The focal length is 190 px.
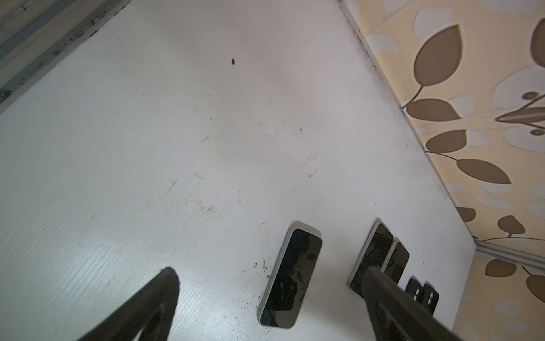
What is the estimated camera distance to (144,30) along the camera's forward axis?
0.713ft

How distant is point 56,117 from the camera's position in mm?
187

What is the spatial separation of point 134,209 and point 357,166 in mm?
381

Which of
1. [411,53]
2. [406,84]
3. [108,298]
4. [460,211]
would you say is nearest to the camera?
[108,298]

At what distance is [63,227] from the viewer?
0.192m

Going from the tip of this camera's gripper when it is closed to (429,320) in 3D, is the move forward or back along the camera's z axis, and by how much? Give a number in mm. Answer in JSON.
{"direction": "back", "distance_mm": 32}

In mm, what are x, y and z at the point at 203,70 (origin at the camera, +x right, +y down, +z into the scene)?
(-89, -122, 248)

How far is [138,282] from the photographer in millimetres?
223

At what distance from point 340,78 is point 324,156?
0.145 m

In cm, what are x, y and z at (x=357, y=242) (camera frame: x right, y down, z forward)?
(18.1, 14.2, 40.1)

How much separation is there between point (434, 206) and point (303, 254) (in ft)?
1.557

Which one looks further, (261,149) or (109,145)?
(261,149)

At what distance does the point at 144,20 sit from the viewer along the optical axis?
217mm

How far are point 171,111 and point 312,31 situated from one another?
267mm

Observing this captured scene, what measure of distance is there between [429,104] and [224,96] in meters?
0.471

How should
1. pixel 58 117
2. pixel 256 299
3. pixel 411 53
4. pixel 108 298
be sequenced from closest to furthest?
pixel 58 117 → pixel 108 298 → pixel 256 299 → pixel 411 53

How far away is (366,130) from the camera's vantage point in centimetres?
40.0

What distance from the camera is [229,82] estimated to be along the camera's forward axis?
0.264m

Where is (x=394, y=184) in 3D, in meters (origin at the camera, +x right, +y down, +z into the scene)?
(0.292, 0.031, 0.453)

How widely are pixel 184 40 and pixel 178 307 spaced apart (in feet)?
1.036

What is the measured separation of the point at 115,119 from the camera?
0.681 feet

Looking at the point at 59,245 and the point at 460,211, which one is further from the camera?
the point at 460,211

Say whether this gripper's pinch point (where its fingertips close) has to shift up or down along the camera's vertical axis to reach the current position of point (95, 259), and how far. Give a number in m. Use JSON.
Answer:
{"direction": "down", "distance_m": 0.038}

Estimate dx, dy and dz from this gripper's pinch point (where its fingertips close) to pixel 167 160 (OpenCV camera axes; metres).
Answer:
(-0.127, -0.063, 0.138)

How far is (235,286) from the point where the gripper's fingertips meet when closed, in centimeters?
22.1

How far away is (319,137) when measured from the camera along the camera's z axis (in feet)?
1.121

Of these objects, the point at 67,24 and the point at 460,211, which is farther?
the point at 460,211
